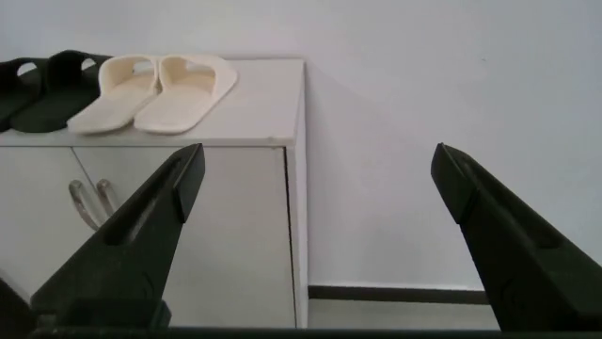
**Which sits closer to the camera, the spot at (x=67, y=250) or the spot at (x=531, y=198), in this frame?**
the spot at (x=67, y=250)

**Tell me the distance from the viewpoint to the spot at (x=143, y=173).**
13.4 inches

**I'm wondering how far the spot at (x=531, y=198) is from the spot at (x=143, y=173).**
27.1 inches

